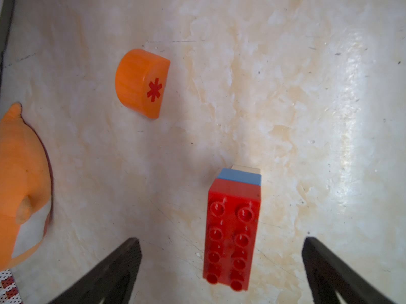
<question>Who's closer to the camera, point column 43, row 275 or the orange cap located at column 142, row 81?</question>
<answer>The orange cap located at column 142, row 81</answer>
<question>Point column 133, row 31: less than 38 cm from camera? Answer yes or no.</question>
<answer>Yes</answer>
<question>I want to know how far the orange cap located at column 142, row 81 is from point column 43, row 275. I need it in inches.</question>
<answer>About 18.1 in</answer>
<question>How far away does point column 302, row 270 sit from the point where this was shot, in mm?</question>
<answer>About 193 mm</answer>
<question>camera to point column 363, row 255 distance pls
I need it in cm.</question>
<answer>About 16.6 cm</answer>
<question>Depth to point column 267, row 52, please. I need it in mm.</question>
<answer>About 157 mm</answer>
